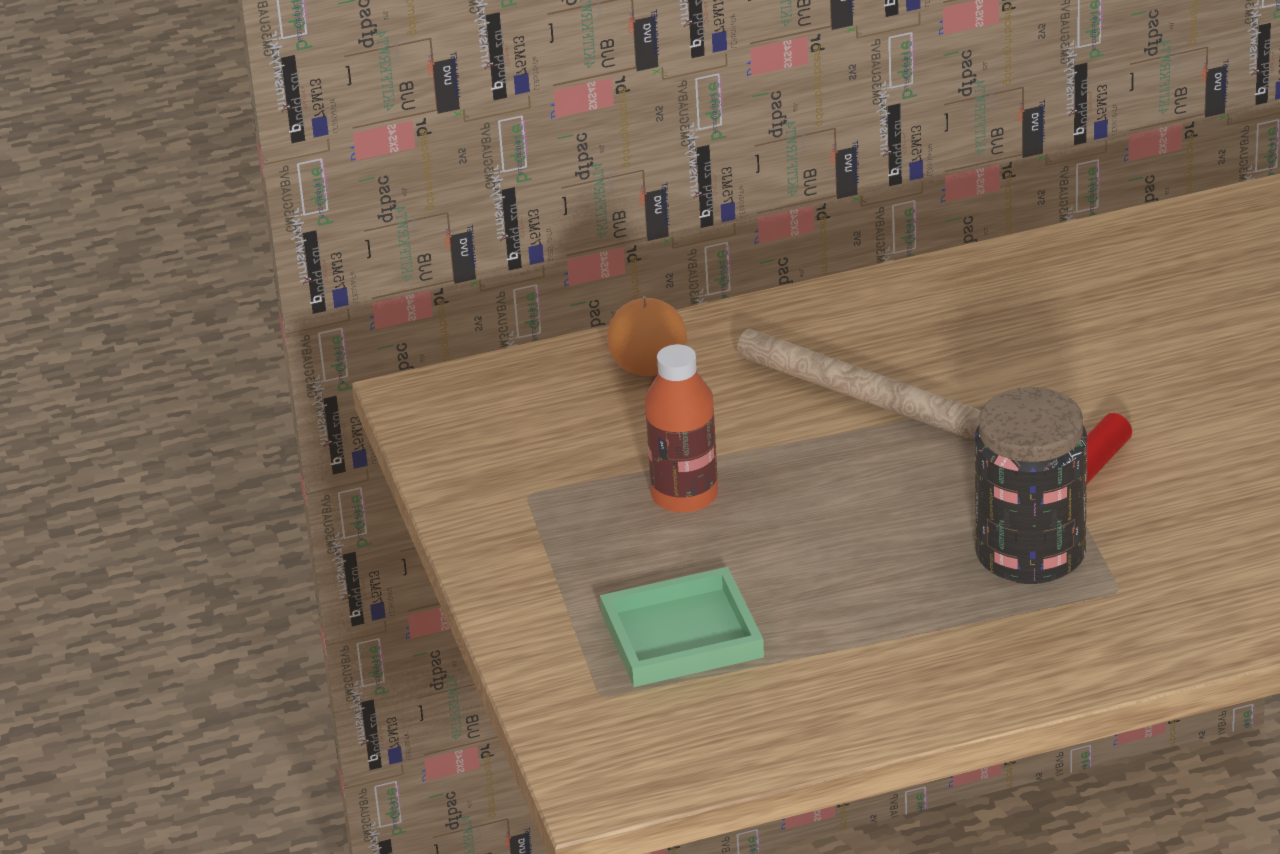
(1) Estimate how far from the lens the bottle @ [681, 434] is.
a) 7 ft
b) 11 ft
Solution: b) 11 ft
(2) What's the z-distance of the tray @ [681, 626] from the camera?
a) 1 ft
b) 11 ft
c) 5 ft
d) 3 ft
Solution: b) 11 ft
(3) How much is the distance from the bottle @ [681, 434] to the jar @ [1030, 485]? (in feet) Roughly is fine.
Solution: 1 ft
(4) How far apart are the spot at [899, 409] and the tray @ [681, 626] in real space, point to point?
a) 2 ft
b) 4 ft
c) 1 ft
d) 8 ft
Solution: c) 1 ft
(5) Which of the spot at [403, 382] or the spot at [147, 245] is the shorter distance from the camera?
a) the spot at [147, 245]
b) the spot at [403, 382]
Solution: b) the spot at [403, 382]
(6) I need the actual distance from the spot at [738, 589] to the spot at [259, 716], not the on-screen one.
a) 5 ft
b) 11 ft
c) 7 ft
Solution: a) 5 ft
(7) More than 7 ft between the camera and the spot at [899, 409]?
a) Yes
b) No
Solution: a) Yes
